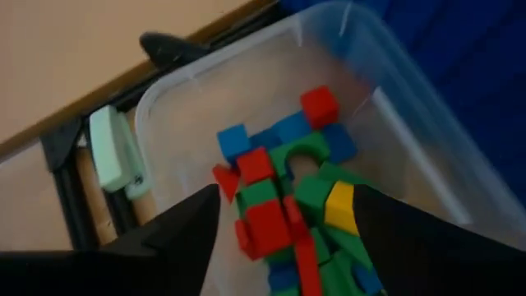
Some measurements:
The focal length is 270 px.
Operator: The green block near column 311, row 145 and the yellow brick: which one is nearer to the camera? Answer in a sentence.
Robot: That would be the yellow brick.
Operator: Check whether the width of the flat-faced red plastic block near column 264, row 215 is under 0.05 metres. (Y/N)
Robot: Y.
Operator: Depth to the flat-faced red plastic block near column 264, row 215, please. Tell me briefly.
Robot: Roughly 0.237 metres.
